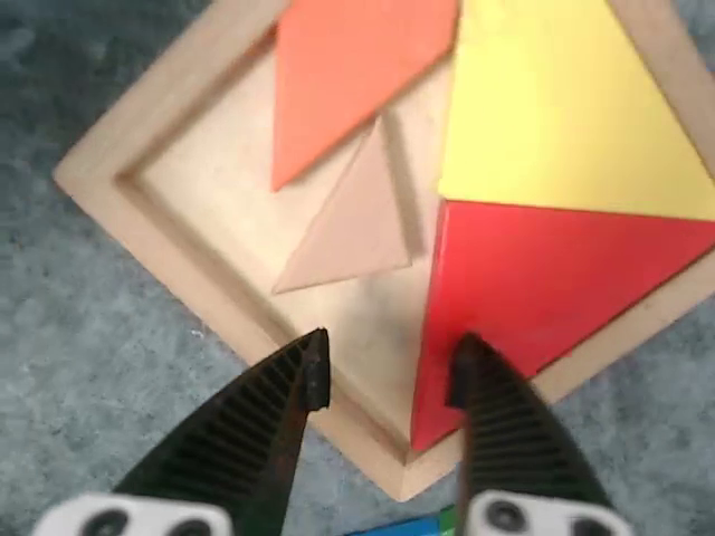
Prompt: Can you estimate how far the point at (437, 22) is from the pale wooden triangle seen at (352, 229)? Round it.
Response: It comes to 2 in.

Prompt: Depth reading at the pale wooden triangle seen at (352, 229)? Round it.
Response: 5 in.

Prompt: What's the depth of the point at (437, 22) in this frame? Round it.
Response: 4 in or so.

Prompt: In terms of depth, which comes first from the camera: the point at (170, 491) or the point at (264, 34)?
Response: The point at (170, 491), it seems.

